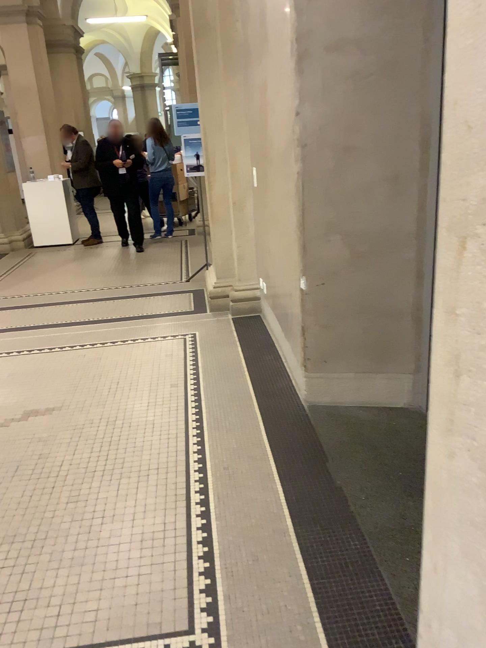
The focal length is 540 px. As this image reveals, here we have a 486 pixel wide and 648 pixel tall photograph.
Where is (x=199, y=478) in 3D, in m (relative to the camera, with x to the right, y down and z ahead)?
(-0.20, 0.72, 2.48)

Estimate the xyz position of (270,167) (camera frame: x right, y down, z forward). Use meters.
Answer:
(0.18, -1.01, 3.51)

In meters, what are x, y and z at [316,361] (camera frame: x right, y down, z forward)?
(0.40, 0.22, 3.00)

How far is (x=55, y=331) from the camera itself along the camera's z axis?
15.1ft

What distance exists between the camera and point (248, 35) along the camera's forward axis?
144 inches

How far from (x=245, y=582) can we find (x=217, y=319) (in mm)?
2924

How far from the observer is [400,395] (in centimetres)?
299

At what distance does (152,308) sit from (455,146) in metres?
4.39

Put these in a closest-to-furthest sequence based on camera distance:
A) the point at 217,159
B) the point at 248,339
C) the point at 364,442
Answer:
the point at 364,442 → the point at 248,339 → the point at 217,159

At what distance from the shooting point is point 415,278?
8.99 feet

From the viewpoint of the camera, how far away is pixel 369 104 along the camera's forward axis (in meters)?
2.51

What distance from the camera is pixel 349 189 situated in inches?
104

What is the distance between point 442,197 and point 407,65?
6.37 feet

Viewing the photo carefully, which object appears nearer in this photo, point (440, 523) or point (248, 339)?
point (440, 523)

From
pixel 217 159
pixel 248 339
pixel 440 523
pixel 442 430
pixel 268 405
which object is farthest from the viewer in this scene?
pixel 217 159

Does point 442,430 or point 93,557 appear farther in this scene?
point 93,557

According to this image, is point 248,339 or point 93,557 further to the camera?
point 248,339

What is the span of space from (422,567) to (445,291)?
0.57 metres

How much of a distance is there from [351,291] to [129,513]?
60.3 inches

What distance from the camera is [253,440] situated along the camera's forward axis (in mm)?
2766

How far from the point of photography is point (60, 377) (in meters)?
3.69

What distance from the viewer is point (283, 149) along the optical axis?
9.37 feet

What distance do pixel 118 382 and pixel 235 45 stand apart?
2.56m
